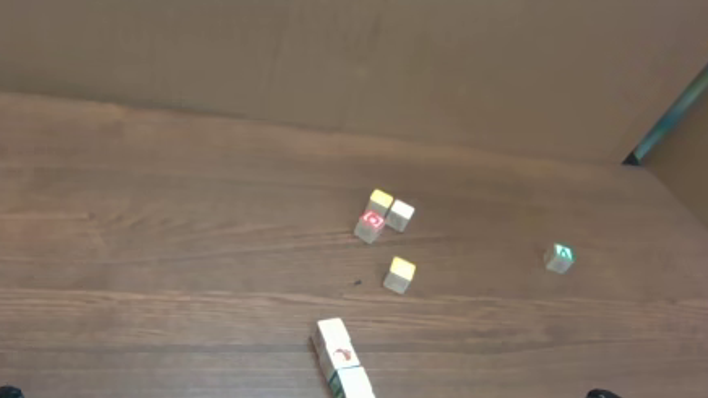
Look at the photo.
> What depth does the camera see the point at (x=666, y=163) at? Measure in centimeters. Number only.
119.5
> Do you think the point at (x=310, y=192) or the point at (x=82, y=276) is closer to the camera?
point at (x=82, y=276)
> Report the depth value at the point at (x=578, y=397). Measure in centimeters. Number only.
66.3
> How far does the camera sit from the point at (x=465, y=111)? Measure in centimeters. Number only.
100.1
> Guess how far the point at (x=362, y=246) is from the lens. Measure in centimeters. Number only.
74.0
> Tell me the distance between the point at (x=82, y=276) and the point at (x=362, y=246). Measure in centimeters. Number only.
36.5
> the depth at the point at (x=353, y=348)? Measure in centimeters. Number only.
60.2
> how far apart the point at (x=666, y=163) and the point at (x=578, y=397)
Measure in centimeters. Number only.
72.8
